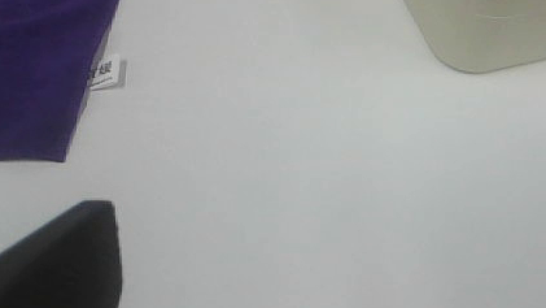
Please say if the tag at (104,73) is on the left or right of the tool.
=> Left.
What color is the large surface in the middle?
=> White or pale grey
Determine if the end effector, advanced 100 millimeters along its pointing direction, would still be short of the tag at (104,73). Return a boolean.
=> True
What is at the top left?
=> A purple cloth
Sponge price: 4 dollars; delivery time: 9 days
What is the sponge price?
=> 4 dollars
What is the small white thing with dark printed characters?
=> It is a small tag.
